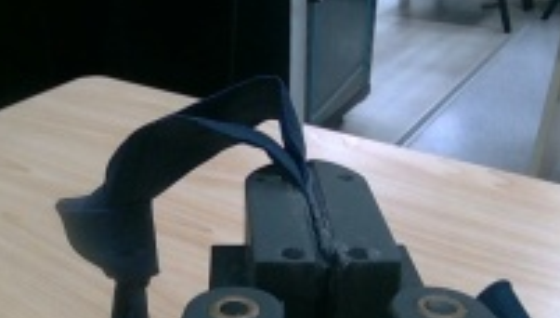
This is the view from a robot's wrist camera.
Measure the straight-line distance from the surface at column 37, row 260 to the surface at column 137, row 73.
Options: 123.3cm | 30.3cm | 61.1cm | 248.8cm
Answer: 123.3cm
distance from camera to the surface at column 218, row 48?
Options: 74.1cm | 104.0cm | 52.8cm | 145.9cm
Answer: 145.9cm
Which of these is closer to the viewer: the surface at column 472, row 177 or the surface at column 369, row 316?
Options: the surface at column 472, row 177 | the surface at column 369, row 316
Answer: the surface at column 369, row 316
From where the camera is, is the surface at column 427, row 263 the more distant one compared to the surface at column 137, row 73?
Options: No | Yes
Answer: No
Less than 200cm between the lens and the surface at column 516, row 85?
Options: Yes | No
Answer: No
